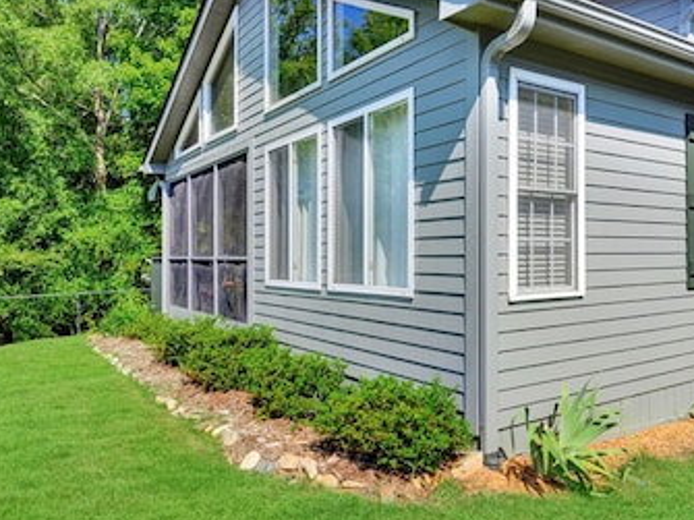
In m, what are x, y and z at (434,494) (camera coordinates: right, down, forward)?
(0.57, 1.53, 4.06)

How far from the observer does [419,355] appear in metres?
4.97

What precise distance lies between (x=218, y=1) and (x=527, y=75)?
18.7ft

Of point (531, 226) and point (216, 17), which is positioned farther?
point (216, 17)

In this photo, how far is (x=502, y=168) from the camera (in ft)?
14.4

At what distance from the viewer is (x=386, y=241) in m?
5.46

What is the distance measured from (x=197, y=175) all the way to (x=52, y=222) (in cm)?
631

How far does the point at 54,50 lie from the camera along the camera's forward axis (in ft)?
47.8

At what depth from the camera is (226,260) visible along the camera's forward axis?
881cm

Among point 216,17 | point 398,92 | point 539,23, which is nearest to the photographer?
point 539,23

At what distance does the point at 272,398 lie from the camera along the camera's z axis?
5.71 metres

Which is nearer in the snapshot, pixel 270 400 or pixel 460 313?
pixel 460 313

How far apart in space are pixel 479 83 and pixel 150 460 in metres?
3.77

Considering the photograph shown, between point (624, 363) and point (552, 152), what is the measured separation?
1968 mm

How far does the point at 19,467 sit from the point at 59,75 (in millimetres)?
12724

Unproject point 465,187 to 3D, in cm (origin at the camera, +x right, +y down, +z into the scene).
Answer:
(84, -52, 440)

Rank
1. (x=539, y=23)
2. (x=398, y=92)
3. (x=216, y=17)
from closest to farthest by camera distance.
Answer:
1. (x=539, y=23)
2. (x=398, y=92)
3. (x=216, y=17)

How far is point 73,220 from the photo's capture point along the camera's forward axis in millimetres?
14876

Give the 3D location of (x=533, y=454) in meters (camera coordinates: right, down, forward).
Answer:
(1.33, 1.38, 4.39)

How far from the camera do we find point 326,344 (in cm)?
633

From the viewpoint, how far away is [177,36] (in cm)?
1591

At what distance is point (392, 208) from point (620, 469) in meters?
2.69

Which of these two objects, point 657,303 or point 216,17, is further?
point 216,17
